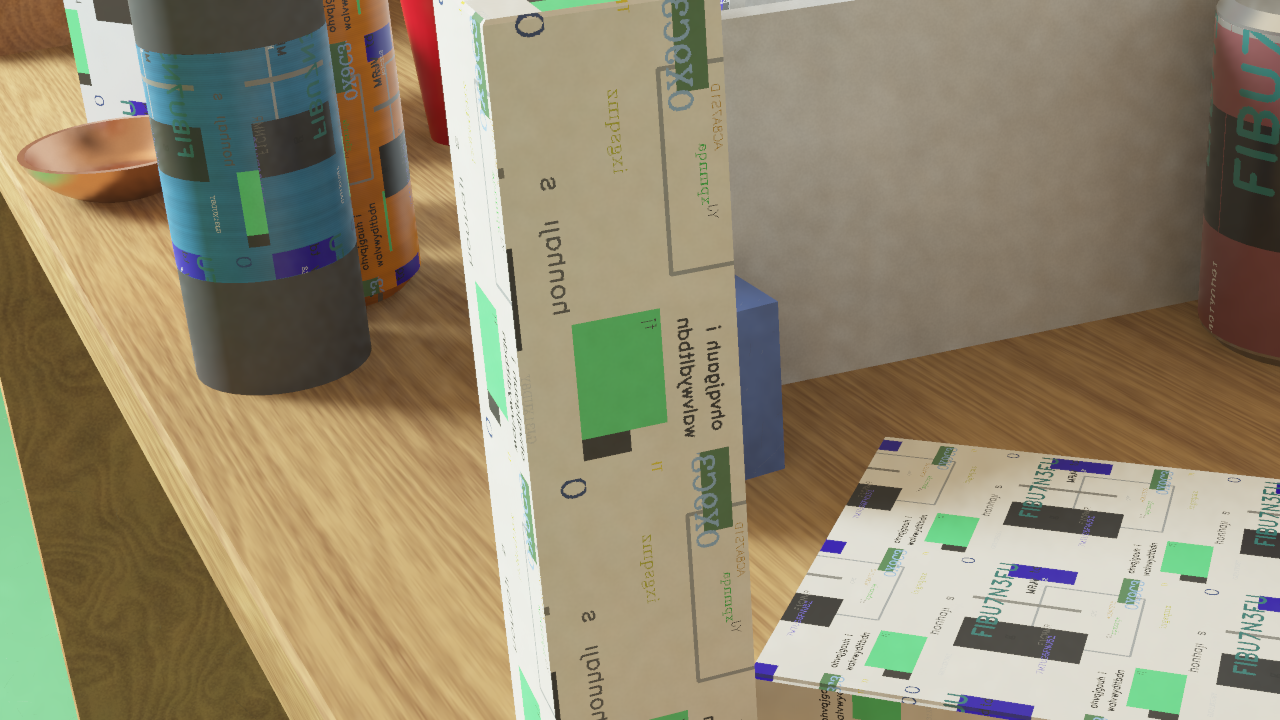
The distance between the lens and the bowl at column 97, row 154 is 840 mm.
Between point column 636, row 606 and point column 750, row 214, the more distant from the lens is point column 750, row 214.
Point column 690, row 410 sits 341 mm from the camera.
From the viewpoint of this photo, point column 996, row 119 is 572 mm away.
